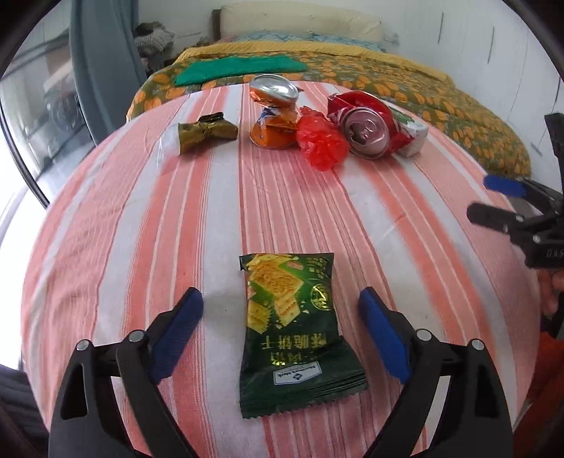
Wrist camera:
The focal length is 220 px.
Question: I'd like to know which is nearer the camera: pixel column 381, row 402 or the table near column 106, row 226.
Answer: Pixel column 381, row 402.

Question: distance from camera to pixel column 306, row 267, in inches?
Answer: About 4.1 inches.

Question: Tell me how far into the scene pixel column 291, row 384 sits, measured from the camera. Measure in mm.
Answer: It's 74 millimetres away.

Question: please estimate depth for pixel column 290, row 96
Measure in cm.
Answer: 17.8 centimetres from the camera.

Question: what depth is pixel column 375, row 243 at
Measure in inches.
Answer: 5.4 inches from the camera.

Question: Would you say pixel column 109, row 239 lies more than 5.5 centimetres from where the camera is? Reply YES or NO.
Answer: YES

